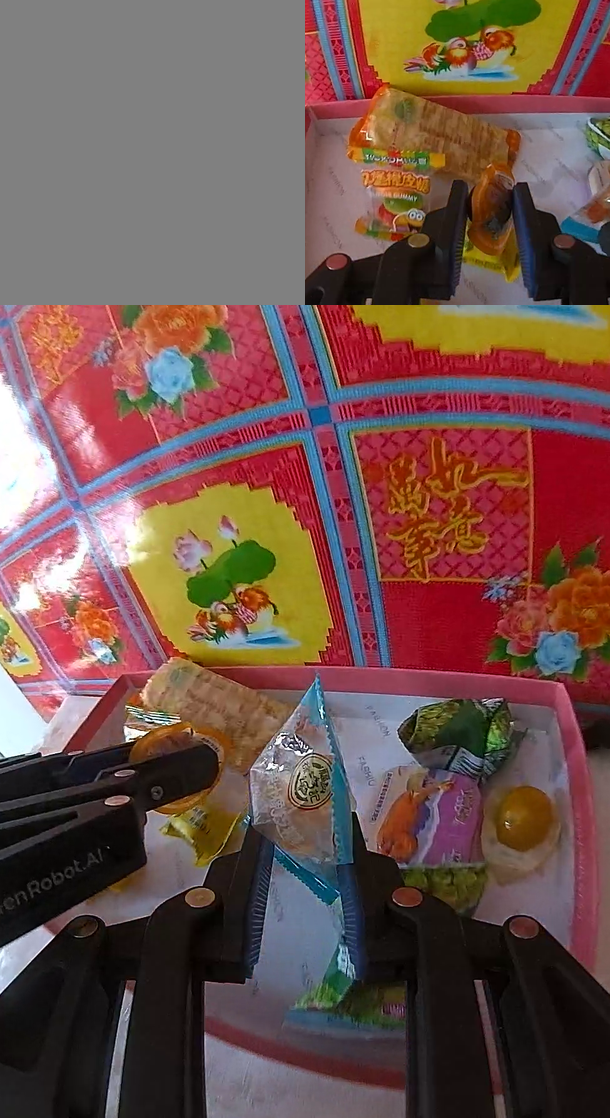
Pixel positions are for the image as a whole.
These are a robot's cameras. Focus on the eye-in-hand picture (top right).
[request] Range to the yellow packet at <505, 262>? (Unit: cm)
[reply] approx. 13.4 cm
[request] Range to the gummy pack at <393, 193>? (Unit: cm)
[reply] approx. 13.5 cm
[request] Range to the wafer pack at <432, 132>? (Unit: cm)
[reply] approx. 15.2 cm
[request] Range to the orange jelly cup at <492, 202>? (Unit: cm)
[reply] approx. 11.3 cm
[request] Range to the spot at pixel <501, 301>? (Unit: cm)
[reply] approx. 13.5 cm
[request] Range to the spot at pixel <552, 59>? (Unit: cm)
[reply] approx. 15.2 cm
